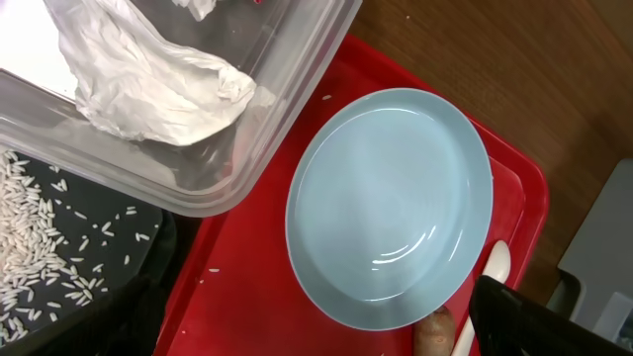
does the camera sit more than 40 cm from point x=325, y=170 no
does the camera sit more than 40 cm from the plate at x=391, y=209 no
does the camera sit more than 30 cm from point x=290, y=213 no
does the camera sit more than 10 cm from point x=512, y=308 no
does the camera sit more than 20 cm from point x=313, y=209 yes
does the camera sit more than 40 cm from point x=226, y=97 no
